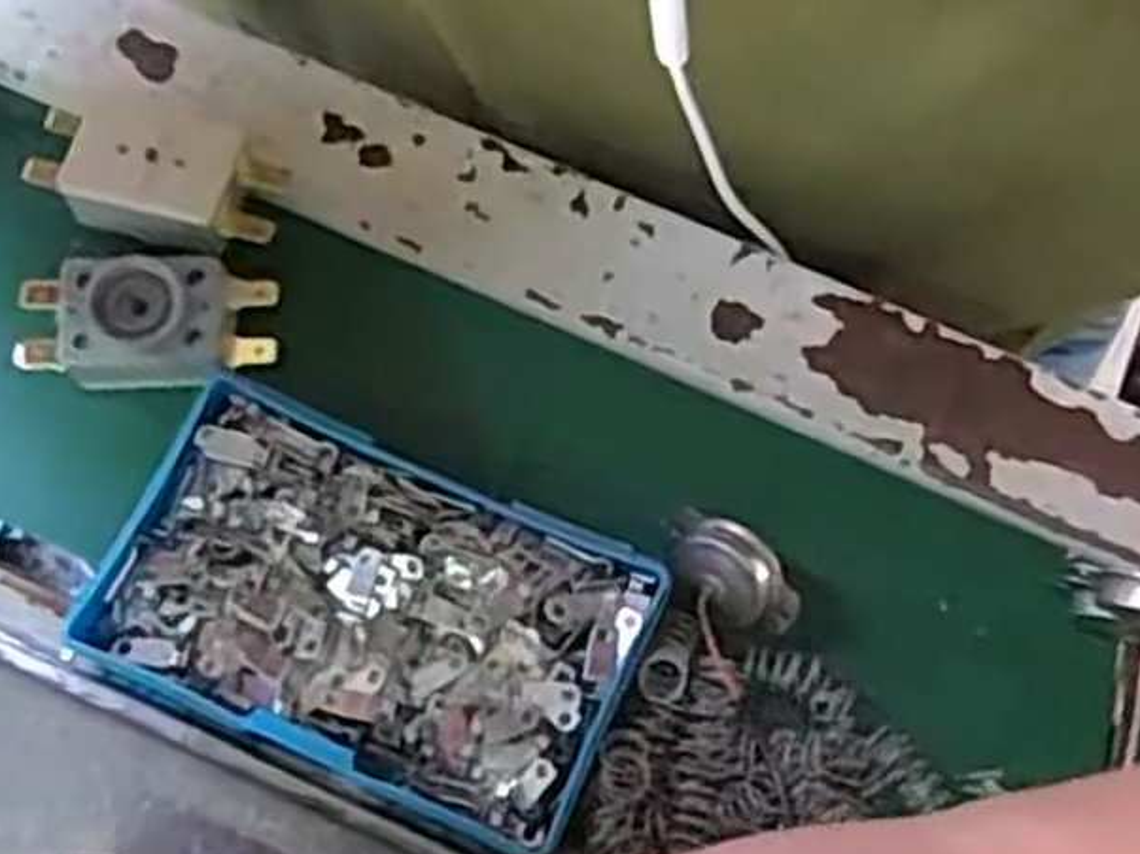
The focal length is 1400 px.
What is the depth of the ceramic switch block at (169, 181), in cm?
34.1
